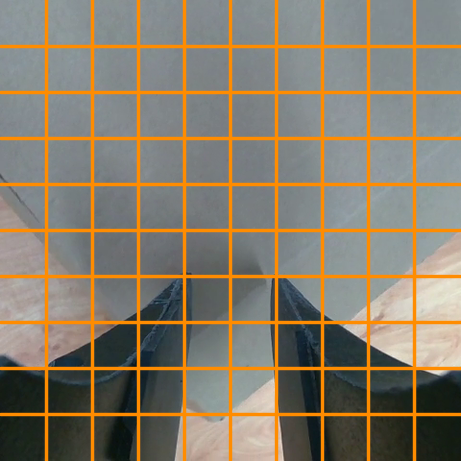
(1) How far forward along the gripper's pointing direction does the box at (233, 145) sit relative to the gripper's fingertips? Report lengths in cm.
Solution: 4.5
